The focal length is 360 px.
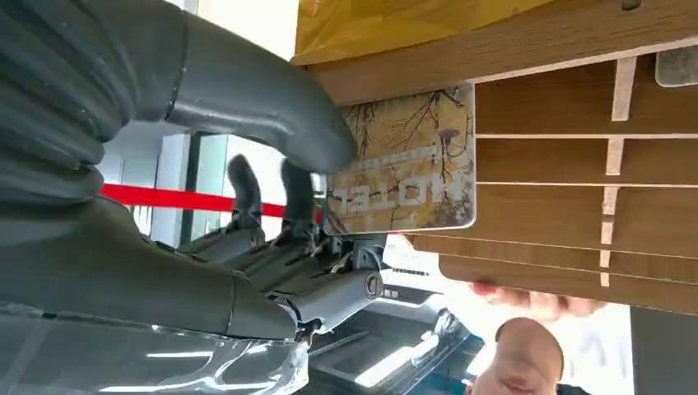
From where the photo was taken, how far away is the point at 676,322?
26.7 cm

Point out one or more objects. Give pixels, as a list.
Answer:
- brown patterned card (407, 160)
